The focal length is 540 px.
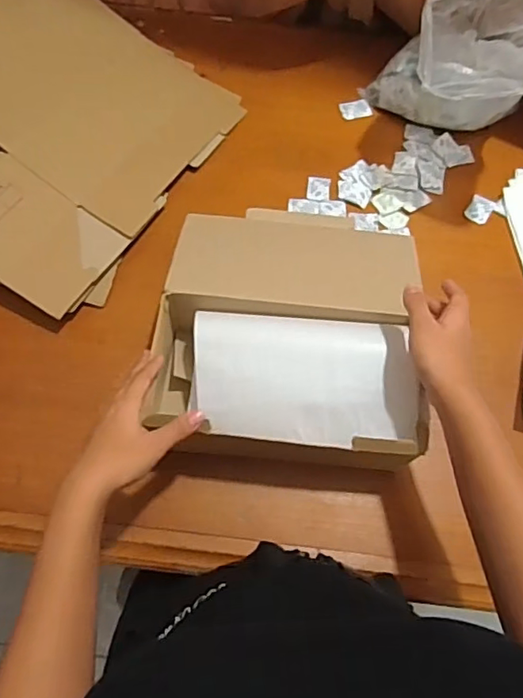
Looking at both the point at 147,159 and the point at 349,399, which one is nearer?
the point at 349,399

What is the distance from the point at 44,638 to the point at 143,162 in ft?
1.82

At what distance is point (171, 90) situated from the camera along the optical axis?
0.75m

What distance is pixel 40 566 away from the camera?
1.254ft

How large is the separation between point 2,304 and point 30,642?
0.41 m

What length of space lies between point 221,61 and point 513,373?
0.60m

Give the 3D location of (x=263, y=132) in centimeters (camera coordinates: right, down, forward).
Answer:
(0.3, -29.9, 75.4)

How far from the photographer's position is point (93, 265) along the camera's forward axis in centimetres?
64.7

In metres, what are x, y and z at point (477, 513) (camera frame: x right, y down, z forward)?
(0.170, 0.129, 0.427)

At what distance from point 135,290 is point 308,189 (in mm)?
264

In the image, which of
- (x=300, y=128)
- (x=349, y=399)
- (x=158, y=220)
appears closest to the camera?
(x=349, y=399)

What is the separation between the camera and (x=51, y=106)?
0.69m

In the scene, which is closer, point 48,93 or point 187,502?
point 187,502

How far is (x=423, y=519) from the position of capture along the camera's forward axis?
0.57 meters

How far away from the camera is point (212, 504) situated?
581 mm

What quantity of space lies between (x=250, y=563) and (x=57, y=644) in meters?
0.16

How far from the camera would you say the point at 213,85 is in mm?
766

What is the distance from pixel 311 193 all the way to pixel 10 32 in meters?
0.44

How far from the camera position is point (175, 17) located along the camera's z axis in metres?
0.84

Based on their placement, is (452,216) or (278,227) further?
(452,216)

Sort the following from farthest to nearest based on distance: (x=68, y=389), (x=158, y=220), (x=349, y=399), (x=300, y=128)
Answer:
1. (x=300, y=128)
2. (x=158, y=220)
3. (x=68, y=389)
4. (x=349, y=399)

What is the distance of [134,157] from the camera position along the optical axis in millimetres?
705

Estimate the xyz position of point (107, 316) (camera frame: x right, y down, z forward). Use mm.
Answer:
(-183, -38, 645)
